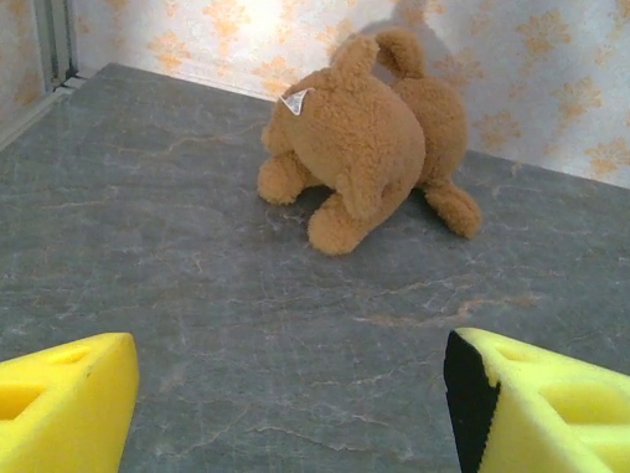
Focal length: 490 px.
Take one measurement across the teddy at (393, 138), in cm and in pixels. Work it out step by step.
True size ~ 20.7 cm
Endpoints: (270, 157), (467, 127)
Size in the image = sqrt((467 - 270)**2 + (157 - 127)**2) = 199 px
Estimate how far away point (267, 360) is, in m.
0.339
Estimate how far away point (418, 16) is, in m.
0.552
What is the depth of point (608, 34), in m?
0.527
